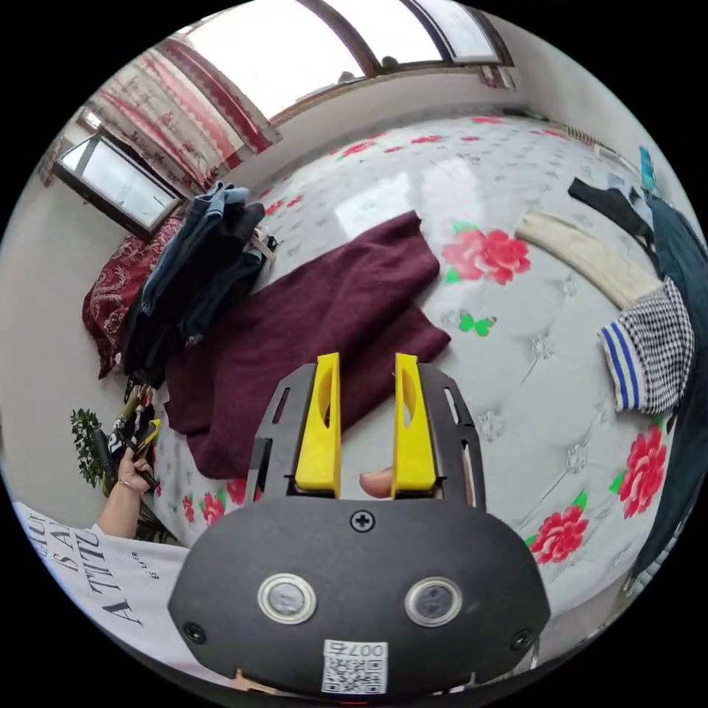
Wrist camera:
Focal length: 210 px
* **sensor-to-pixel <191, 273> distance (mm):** 391
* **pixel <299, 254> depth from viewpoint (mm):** 489
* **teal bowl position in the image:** Not in frame.
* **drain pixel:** Not visible.
